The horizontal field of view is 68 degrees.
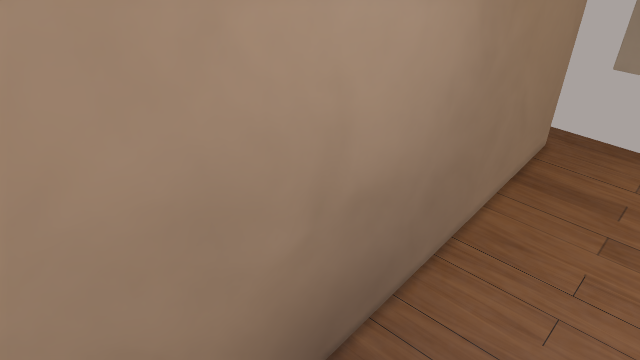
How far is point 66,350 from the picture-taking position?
2.257 feet

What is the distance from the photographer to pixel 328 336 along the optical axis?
132.9 centimetres

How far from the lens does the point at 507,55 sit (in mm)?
1547

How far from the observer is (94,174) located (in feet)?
2.027

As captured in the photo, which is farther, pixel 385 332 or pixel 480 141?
pixel 480 141

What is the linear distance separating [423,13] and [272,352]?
868 mm

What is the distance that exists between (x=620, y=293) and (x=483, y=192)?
58.1 centimetres

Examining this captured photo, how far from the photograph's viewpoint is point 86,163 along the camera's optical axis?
23.78 inches

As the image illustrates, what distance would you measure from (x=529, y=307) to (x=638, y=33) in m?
2.440

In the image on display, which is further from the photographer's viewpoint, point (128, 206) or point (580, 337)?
point (580, 337)

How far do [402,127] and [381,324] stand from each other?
64.9 cm

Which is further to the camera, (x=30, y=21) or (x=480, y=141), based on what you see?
(x=480, y=141)

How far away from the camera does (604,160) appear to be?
2254 mm

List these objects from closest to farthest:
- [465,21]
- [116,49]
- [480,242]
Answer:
[116,49], [465,21], [480,242]

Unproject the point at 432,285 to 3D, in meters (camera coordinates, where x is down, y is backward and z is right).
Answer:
(0.360, -1.607, 0.384)

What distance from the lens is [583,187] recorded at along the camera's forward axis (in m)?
2.072

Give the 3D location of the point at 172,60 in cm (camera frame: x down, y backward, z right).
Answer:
(-16.3, -64.1, -20.1)

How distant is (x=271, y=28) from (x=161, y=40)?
195mm

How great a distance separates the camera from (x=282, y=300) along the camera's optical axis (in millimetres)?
1077

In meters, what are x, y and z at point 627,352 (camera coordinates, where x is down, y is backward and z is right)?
(0.505, -1.379, 0.900)

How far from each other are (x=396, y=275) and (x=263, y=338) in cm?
60.1

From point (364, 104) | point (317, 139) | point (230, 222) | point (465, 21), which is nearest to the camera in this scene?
point (230, 222)

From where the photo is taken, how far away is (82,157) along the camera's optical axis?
597mm
